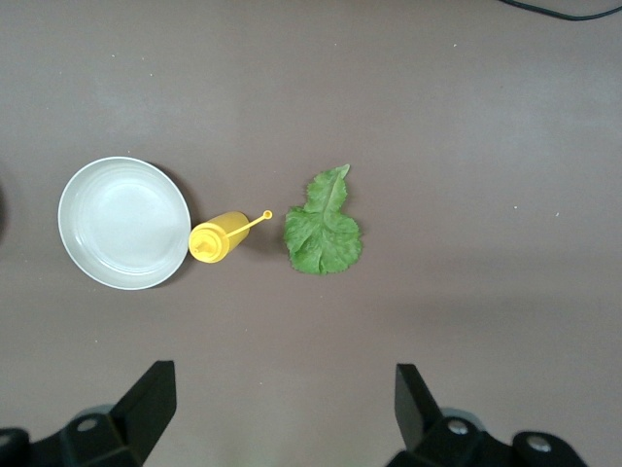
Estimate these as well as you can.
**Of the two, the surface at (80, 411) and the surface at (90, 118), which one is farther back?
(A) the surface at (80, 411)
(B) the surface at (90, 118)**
(A) the surface at (80, 411)

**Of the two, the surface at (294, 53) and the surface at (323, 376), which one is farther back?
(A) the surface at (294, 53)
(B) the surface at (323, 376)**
(B) the surface at (323, 376)

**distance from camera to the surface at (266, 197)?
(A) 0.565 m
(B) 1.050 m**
(A) 0.565 m

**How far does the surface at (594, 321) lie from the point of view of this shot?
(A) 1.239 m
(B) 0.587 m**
(B) 0.587 m

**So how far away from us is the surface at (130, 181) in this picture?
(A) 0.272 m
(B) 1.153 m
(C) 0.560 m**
(C) 0.560 m

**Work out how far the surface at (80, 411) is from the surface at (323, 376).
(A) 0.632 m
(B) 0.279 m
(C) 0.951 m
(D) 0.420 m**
(D) 0.420 m

